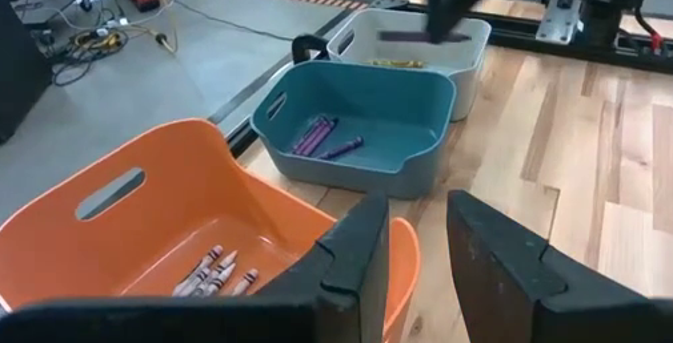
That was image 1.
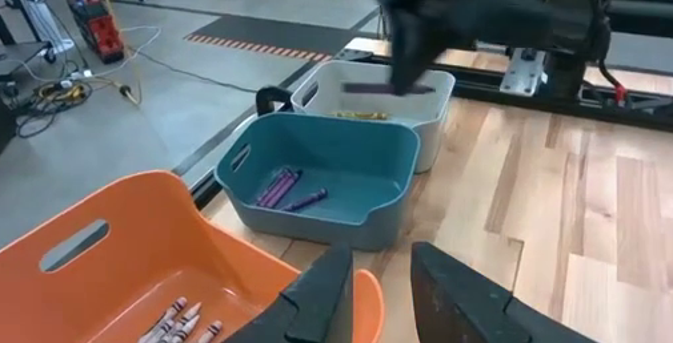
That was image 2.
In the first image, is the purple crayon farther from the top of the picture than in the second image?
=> no
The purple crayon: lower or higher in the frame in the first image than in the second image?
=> higher
